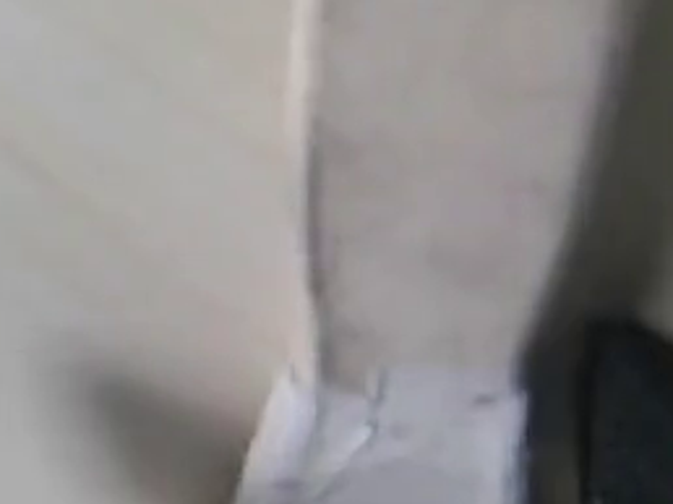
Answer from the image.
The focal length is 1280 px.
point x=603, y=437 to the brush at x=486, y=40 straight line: 3.7 centimeters
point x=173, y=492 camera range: 14.4 centimeters
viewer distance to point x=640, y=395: 10.6 centimeters
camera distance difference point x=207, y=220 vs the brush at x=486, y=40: 2.3 centimeters
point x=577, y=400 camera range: 12.6 centimeters
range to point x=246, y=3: 11.0 centimeters
